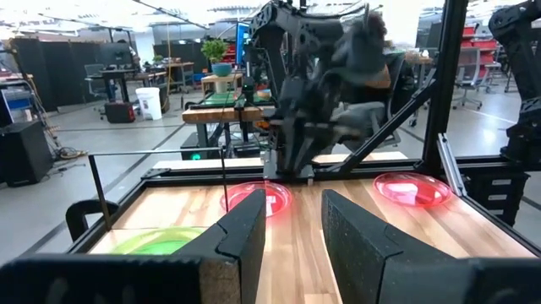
true distance pixel (227, 117) to pixel (161, 140) (feet): 8
shallower of pixel (62, 205) and pixel (461, 196): pixel (461, 196)
camera depth of pixel (227, 117) (feet): 6
